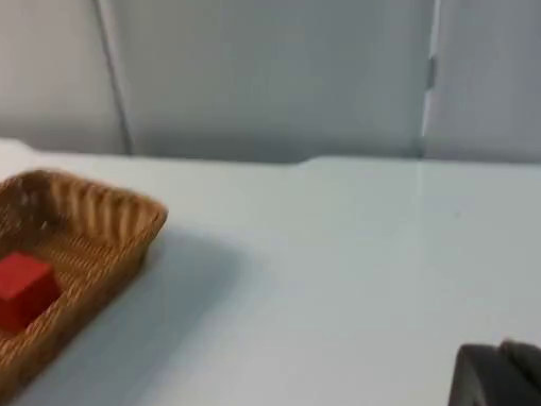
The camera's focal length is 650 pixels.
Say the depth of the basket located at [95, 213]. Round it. 70 centimeters
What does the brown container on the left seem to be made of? It seems to be made of woven wicker or a similar material.
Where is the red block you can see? In the brown basket
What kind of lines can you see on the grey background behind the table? The grey background has roughly vertical seams running down it.
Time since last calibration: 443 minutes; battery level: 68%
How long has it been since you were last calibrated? 443 minutes
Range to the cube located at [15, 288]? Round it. 58 centimeters
